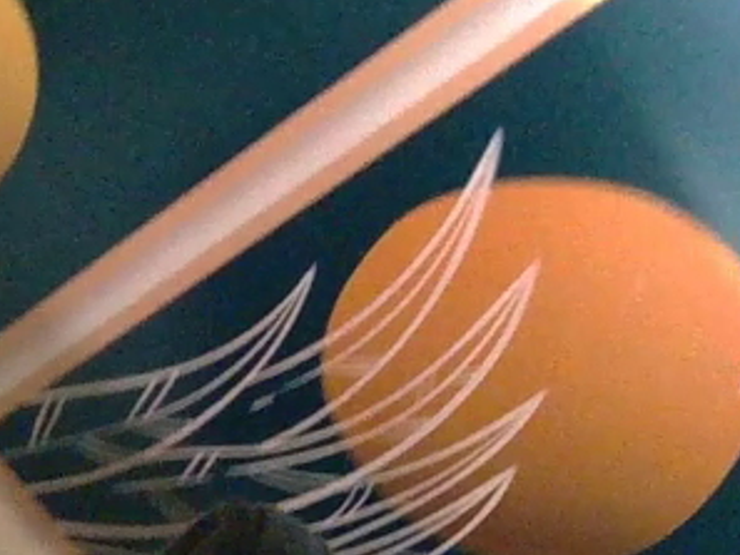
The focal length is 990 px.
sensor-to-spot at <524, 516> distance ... 57 centimeters
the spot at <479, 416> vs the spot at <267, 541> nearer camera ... the spot at <267, 541>
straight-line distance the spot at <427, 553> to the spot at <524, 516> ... 6 centimeters
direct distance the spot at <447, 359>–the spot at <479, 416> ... 4 centimeters
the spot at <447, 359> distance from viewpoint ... 54 centimeters
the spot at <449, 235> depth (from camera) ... 51 centimeters
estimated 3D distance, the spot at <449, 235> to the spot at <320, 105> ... 9 centimeters
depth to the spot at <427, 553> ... 58 centimeters
